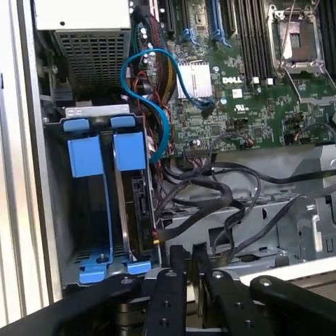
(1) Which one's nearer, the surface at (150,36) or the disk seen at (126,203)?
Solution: disk seen at (126,203)
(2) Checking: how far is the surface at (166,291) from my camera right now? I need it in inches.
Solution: 3.9
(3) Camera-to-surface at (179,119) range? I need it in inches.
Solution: 13.5
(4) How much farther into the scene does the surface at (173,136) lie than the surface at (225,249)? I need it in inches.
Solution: 3.2
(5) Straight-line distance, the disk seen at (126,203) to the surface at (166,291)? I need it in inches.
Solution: 4.2
